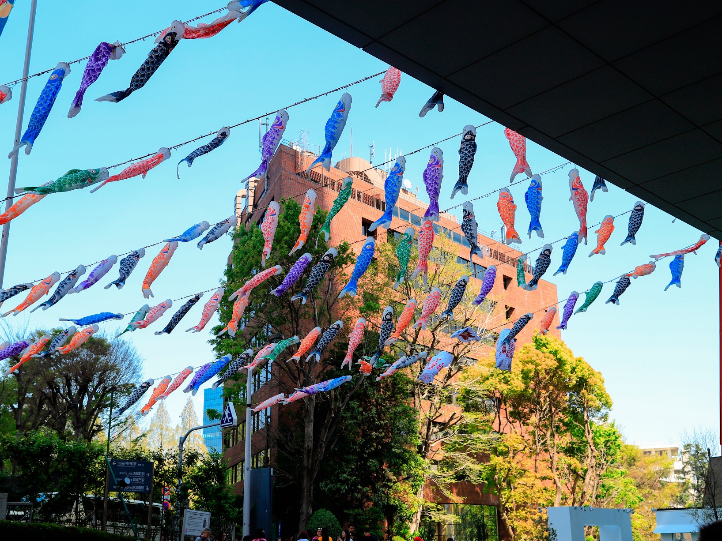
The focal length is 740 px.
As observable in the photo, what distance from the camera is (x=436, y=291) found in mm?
17440

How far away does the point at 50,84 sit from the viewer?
387 inches

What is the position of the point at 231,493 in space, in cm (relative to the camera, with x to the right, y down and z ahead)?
(-485, 835, 2779)

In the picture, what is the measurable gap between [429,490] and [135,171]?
30.4m

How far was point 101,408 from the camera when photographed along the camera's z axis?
39529 mm

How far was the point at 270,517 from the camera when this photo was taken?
21720 millimetres

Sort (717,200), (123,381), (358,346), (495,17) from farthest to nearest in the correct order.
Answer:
(123,381) → (358,346) → (717,200) → (495,17)

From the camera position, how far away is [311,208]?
50.2 ft

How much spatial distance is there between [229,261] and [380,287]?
8128 mm

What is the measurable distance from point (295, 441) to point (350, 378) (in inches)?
290

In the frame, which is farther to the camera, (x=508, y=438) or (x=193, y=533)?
(x=508, y=438)

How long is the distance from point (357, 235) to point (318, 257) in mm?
11929

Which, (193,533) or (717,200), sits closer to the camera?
(717,200)

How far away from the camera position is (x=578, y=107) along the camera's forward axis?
6.02 meters

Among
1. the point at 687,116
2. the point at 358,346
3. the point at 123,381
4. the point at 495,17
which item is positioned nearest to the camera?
the point at 495,17

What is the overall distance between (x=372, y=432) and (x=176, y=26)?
82.1 ft

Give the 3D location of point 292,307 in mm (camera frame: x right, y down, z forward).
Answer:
(-2726, 1497, 29775)

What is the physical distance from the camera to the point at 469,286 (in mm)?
33775

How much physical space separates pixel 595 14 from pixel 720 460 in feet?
77.9

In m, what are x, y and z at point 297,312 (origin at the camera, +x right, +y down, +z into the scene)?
(-2.48, 1.65, 29.02)

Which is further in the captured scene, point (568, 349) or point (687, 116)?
point (568, 349)

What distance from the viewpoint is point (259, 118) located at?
384 inches

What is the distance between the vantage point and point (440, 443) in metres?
34.8
